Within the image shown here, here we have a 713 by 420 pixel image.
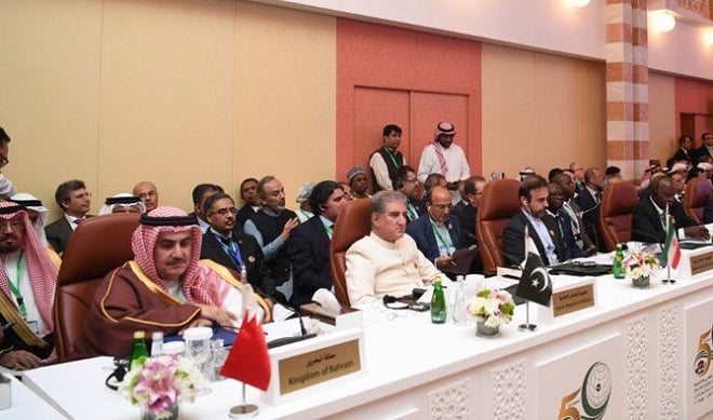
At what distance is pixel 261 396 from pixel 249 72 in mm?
4893

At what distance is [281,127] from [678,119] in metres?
8.69

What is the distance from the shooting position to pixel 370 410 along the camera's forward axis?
175cm

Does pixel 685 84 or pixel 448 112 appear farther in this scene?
pixel 685 84

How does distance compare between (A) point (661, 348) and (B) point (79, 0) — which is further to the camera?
(B) point (79, 0)

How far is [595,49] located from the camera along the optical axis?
9625 millimetres

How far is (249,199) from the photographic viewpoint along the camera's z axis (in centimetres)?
594

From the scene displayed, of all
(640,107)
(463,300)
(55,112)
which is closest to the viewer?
(463,300)

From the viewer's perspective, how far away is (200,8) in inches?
228

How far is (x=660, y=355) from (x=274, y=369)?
1955 mm

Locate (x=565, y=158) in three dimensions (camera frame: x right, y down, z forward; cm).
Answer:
(311, -77, 965)

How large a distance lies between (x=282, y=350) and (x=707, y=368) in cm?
243

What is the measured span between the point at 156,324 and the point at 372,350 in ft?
2.41

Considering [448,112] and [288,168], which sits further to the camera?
[448,112]

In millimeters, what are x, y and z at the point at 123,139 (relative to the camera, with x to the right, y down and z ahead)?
(-1942, -586, 5402)

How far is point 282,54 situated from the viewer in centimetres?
635

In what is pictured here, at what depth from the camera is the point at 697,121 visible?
12.4 meters

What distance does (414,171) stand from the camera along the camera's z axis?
680 centimetres

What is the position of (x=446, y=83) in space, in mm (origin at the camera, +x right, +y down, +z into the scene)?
(1098, -1538, 7883)

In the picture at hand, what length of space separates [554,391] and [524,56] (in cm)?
738

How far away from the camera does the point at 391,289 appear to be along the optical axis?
3.38 m

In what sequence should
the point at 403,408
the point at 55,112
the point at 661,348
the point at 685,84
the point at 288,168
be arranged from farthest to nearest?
the point at 685,84, the point at 288,168, the point at 55,112, the point at 661,348, the point at 403,408

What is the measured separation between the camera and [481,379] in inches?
80.6
